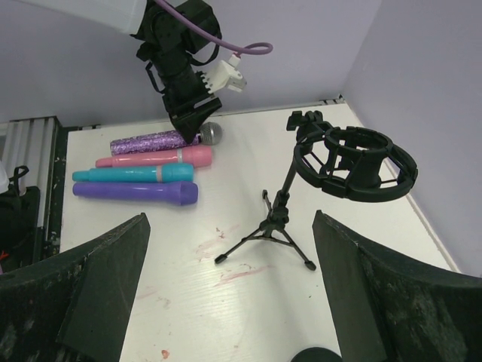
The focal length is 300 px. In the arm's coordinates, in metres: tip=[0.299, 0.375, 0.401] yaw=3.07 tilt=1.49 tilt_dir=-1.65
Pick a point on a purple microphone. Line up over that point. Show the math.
Purple microphone: at (181, 194)
Going straight down, the gripper lands at: (207, 337)
Error right in the image ≈ -0.063 m
Error up in the image ≈ 0.233 m
Image right, in the arm's axes = (cos(yaw), sin(yaw)) = (cos(3.07), sin(3.07)) = (-0.997, 0.072)
Image up, in the arm's axes = (-sin(yaw), cos(yaw)) = (-0.072, -0.997)
Move = error right * image right + error up * image up = -0.063 * (-0.997, 0.072) + 0.233 * (-0.072, -0.997) = (0.046, -0.237) m
New position = tip + move = (0.299, 0.375) + (0.046, -0.237) = (0.345, 0.138) m
Length of the move = sqrt(0.046^2 + (-0.237)^2) = 0.241 m
Lined up to begin with (within 0.02 m)? 0.241 >= 0.02, so no
